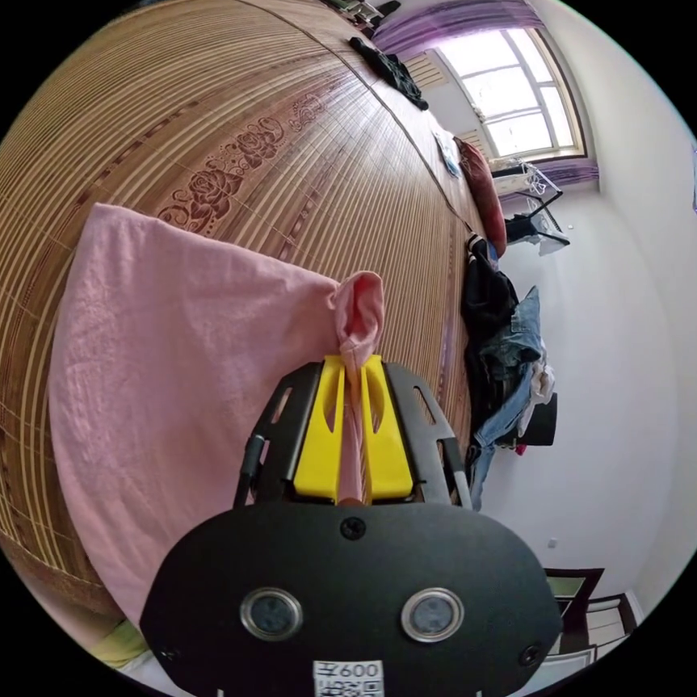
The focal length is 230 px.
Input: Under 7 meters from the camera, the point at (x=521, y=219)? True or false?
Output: true
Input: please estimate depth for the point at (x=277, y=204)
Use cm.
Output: Looks like 38.1 centimeters.
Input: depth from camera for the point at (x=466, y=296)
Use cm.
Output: I'd estimate 112.4 centimeters.
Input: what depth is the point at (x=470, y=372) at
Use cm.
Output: About 114.5 centimeters from the camera.
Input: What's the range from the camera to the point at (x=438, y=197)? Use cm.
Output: Depth: 106.5 centimeters.
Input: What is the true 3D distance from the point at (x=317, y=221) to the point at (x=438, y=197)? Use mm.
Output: 1023 millimeters
